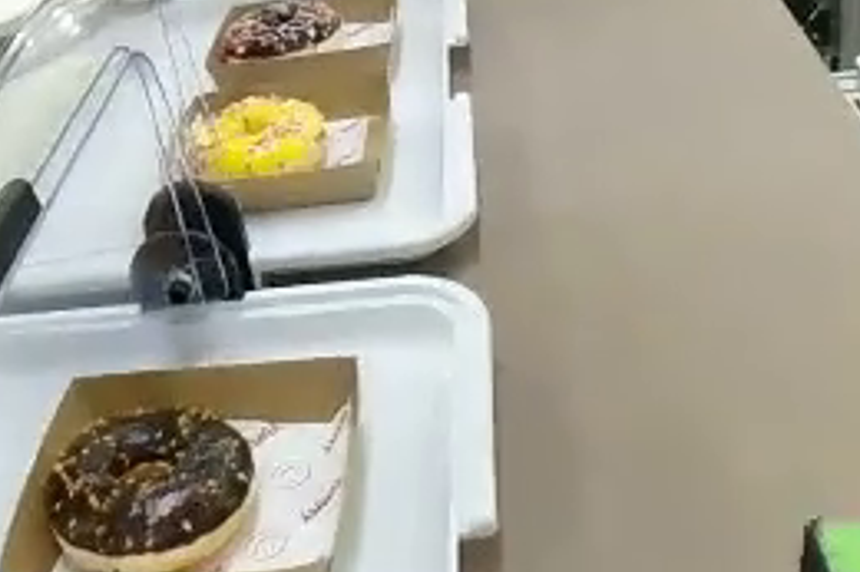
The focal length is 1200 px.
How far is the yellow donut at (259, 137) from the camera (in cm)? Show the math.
Physical size ≈ 8.2 cm
Edges: (196, 137), (322, 137)
Size in pixels = 322 - 196 = 126 px
Distance = focal length · physical size / size in pixels = 1200 · 8.2 / 126 = 78.1 cm
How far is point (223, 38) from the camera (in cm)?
91.2
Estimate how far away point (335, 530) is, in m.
0.486
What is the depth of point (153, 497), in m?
0.489
